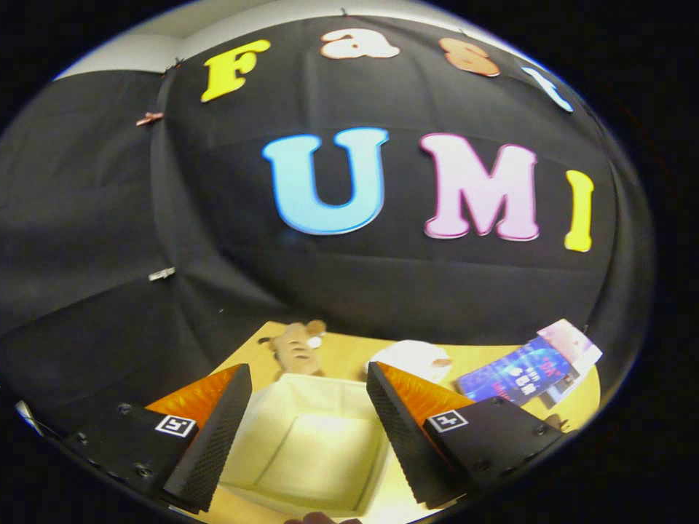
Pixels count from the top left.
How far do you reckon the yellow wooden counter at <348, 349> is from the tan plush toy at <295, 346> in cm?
Roughly 15.8 cm.
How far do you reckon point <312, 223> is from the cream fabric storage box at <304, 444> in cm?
Roughly 61.2 cm.
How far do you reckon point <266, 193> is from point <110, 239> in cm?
Roughly 57.0 cm.
